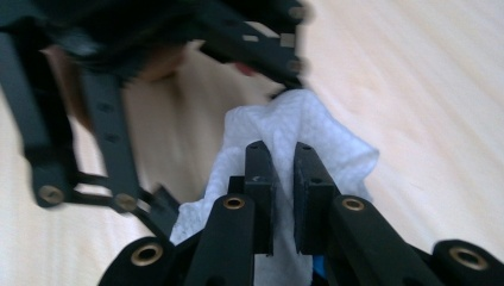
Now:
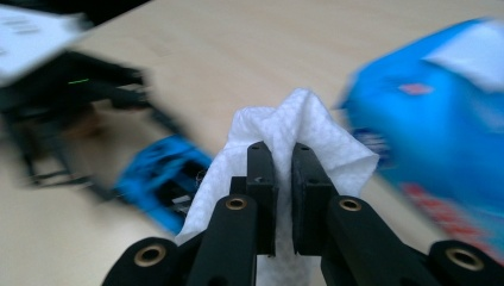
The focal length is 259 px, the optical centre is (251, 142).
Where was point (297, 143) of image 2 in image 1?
moved
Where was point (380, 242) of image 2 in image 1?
on the gripper
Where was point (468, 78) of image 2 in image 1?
out of view
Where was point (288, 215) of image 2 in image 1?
moved
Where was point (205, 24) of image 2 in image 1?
out of view
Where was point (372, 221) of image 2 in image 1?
on the gripper
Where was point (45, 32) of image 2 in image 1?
out of view
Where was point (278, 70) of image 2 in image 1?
[470, 71]
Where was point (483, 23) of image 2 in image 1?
out of view
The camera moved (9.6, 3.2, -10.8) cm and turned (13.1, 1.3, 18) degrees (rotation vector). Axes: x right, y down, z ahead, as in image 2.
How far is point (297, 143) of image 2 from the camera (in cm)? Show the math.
Same point in image 1: it moved, so can't triangulate
Depth by eye ≈ 9.7 cm
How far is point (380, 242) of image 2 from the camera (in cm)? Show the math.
Same point in image 1: it moves with the camera, so can't triangulate
Depth by eye ≈ 5.4 cm
